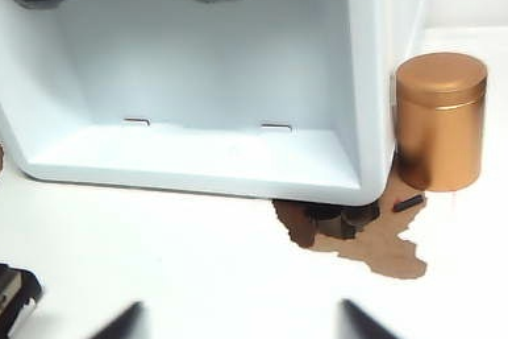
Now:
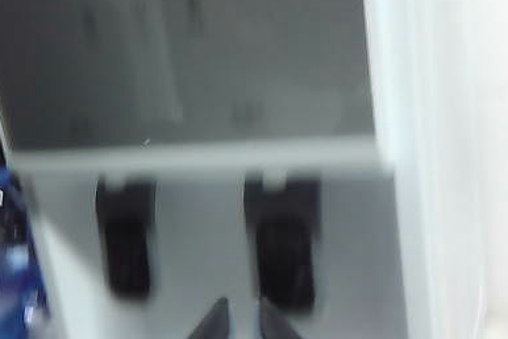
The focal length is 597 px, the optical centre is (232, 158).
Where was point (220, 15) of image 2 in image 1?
out of view
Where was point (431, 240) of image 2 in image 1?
out of view
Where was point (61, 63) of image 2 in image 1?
out of view
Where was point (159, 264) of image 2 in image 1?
out of view
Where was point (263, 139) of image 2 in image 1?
out of view
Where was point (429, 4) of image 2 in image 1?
out of view
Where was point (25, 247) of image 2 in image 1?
out of view
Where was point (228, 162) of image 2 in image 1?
out of view
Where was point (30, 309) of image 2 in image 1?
out of view
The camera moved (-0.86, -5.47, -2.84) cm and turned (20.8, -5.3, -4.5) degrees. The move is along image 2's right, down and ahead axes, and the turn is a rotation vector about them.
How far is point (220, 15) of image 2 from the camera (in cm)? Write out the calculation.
In image 1: out of view, so can't triangulate
Depth ≈ 27.1 cm
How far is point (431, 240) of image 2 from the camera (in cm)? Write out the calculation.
In image 1: out of view, so can't triangulate
Depth ≈ 29.5 cm
